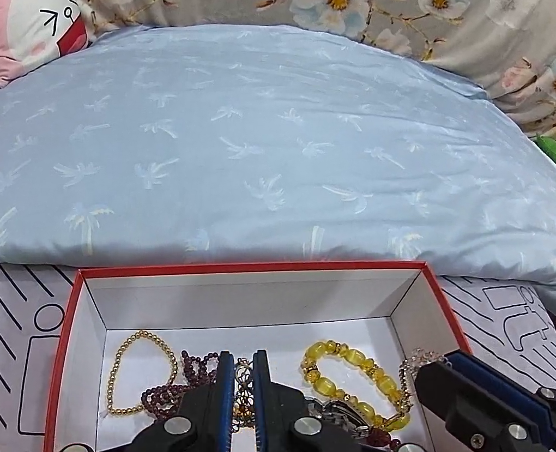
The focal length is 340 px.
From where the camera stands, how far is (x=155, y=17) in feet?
2.480

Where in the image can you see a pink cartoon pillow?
[24, 23]

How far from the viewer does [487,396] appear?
87 millimetres

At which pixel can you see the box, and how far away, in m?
(62, 356), 0.130 m

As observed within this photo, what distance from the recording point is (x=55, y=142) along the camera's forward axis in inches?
12.24

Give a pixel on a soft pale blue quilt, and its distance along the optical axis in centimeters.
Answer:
(242, 149), 34.3 centimeters

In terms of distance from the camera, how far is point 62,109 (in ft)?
1.228

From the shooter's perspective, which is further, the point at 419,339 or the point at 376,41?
the point at 376,41

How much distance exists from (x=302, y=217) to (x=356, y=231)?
45mm

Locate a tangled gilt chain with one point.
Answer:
[242,394]

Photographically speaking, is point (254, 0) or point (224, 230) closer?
point (224, 230)

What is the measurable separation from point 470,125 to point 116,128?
708 millimetres

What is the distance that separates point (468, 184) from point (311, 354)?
340 millimetres

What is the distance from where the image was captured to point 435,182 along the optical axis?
0.379m

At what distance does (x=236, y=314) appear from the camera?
216 mm

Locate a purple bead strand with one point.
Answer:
(182, 383)

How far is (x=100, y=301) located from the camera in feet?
0.603

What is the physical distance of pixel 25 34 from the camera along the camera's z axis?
467 mm

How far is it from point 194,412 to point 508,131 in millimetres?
1021

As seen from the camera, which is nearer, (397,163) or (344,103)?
(397,163)

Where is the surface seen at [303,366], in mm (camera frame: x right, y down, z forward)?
(19, 93, 210)

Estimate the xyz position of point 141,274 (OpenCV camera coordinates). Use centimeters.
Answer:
(-7.7, 2.6, 17.7)
